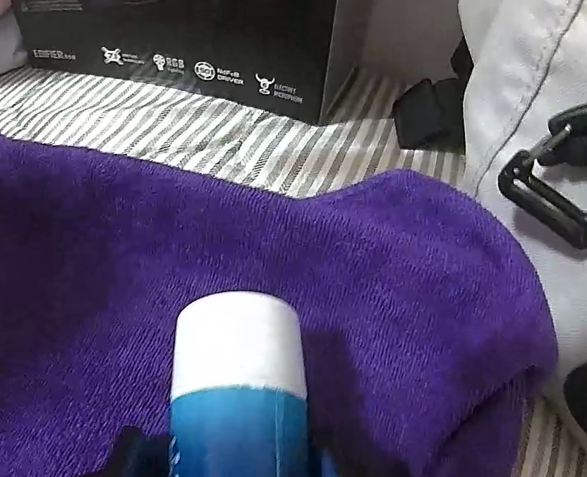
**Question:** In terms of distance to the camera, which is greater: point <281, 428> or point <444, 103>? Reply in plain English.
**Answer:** Looks like point <444, 103>.

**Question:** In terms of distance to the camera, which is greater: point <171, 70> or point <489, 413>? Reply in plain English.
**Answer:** Looks like point <171, 70>.

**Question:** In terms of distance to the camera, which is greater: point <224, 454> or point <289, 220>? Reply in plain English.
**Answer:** Looks like point <289, 220>.

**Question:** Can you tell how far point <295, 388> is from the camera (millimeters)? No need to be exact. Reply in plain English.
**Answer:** Point <295, 388> sits about 101 mm away.

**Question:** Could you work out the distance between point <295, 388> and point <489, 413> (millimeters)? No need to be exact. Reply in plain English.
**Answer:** Approximately 55 mm.

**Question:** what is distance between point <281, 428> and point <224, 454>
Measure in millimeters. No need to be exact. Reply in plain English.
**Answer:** They're about 14 mm apart.

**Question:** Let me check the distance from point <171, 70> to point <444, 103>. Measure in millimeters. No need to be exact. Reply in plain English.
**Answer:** Best guess: 148 mm.

